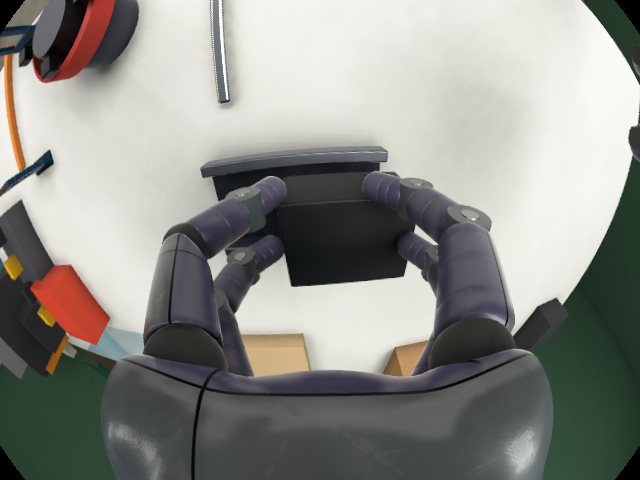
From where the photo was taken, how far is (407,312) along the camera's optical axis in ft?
1.29

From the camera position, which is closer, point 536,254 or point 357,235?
point 357,235

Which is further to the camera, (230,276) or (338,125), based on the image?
(338,125)

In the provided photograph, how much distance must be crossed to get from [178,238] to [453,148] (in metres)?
0.28

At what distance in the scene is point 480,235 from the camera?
0.07m

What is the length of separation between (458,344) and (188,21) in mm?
301

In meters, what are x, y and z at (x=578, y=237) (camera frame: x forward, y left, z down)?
(0.329, -0.694, -0.007)

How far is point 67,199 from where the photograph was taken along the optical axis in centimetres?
21.1

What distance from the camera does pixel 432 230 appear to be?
0.09m

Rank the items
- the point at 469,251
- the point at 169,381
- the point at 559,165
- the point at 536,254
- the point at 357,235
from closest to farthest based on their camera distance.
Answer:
the point at 169,381, the point at 469,251, the point at 357,235, the point at 559,165, the point at 536,254

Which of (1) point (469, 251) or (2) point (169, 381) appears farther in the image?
(1) point (469, 251)

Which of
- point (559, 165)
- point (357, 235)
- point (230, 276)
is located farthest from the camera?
point (559, 165)

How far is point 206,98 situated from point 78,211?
12.10 inches

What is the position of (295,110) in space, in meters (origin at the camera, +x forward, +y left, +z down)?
(0.197, 0.024, -0.126)

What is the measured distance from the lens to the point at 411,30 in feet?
0.48

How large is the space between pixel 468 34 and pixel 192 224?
31.4 centimetres

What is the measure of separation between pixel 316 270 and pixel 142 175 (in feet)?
0.80

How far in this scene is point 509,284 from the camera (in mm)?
386

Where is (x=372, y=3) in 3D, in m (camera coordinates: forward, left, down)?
(0.131, -0.050, -0.227)

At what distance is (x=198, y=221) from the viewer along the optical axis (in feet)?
0.30

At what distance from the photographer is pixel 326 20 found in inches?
5.66

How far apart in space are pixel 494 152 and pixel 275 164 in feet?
0.89

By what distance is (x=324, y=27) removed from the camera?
0.487 feet
